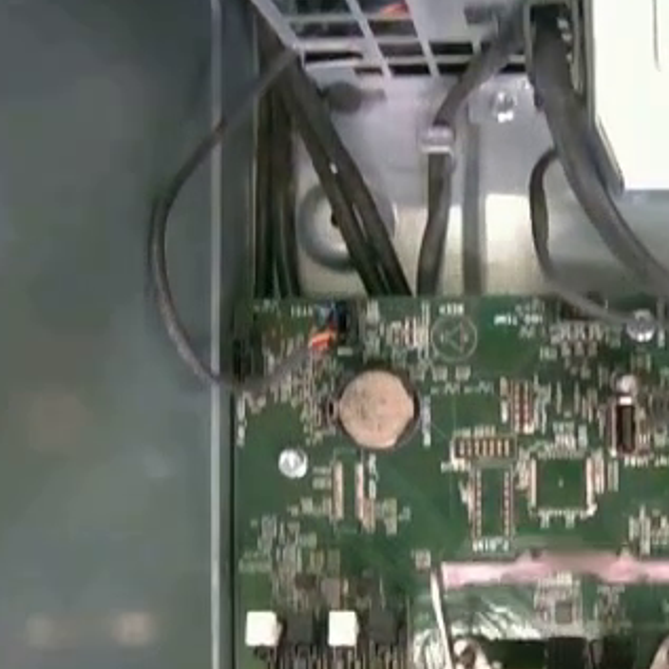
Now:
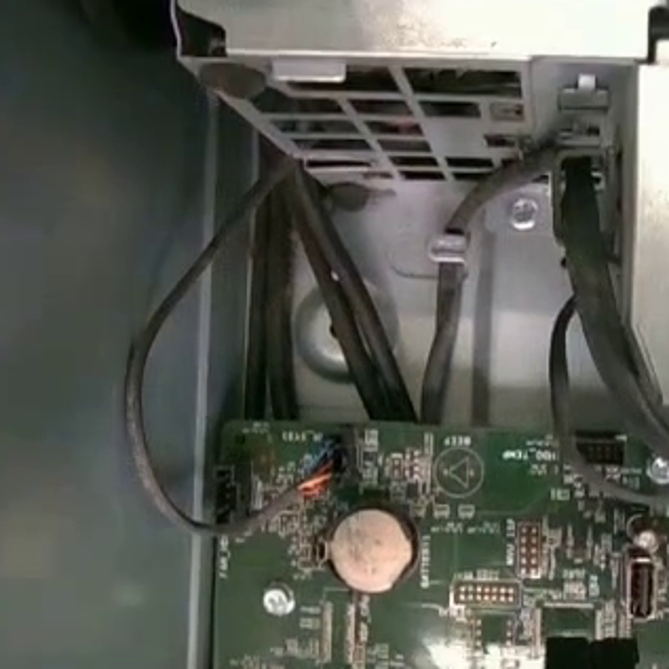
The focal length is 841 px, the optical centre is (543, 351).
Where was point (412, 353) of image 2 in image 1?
[407, 240]
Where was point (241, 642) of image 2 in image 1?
[260, 503]
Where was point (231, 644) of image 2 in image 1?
[250, 506]
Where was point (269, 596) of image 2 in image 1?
[283, 459]
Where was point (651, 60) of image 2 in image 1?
out of view
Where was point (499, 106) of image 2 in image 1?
out of view
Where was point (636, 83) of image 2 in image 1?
out of view
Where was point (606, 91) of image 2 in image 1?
out of view
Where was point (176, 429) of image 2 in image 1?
[194, 297]
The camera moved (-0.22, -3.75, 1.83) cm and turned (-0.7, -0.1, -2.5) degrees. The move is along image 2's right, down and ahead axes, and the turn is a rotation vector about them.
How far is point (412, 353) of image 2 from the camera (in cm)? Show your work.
Same point in image 1: (407, 240)
Lens distortion: small
Without the rotation = (407, 240) rotated by (0.7, 0.1, 2.5) degrees = (413, 224)
Parallax in y = 224 - 353 = -129 px
Pixels from centre = 224 - 351 = -127 px
Depth = (focal length * move down - pixels from centre * move ahead) / parallax = (841 * (-3.75) - (-127) * 1.83) / (-129) = (-3153.75 - (-232.41)) / (-129) = -2921.34 / (-129) = 22.6 cm
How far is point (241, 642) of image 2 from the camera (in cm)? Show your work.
Same point in image 1: (260, 503)
Lens distortion: small
Without the rotation = (260, 503) rotated by (0.7, 0.1, 2.5) degrees = (256, 480)
Parallax in y = 480 - 642 = -162 px
Pixels from centre = 480 - 351 = 129 px
Depth = (focal length * move down - pixels from centre * move ahead) / parallax = (841 * (-3.75) - 129 * 1.83) / (-162) = (-3153.75 - 236.07) / (-162) = -3389.82 / (-162) = 20.9 cm
